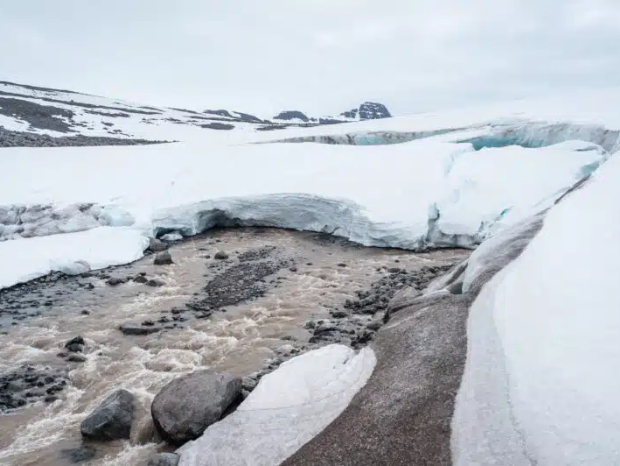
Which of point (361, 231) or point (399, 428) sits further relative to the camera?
point (361, 231)

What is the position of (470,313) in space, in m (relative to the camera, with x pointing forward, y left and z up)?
(6.72, -2.54, -1.27)

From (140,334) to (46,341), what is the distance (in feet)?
6.36

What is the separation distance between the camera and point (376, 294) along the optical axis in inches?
443

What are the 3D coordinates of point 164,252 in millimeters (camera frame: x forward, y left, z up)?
(14484, 4960, -674)

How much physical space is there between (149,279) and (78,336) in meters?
3.67

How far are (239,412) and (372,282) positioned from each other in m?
7.30

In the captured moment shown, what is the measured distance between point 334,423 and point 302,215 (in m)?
12.9

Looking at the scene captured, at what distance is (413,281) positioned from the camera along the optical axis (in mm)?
12061

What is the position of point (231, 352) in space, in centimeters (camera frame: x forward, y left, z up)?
(872, 162, -246)

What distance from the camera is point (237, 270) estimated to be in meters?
13.5

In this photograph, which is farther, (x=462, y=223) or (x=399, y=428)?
(x=462, y=223)

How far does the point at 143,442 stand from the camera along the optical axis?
19.9 ft

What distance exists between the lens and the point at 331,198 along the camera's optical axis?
16.8 metres

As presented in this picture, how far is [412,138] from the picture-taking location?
29.7 m

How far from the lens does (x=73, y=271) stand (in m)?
13.1

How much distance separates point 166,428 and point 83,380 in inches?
113

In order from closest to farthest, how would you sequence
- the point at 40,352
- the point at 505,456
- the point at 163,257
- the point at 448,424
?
the point at 505,456 → the point at 448,424 → the point at 40,352 → the point at 163,257

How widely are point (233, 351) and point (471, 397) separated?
211 inches

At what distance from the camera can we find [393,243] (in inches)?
605

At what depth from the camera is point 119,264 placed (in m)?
14.1

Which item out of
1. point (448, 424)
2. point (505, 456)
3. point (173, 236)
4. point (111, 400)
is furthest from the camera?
point (173, 236)

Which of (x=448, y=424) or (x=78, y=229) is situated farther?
(x=78, y=229)
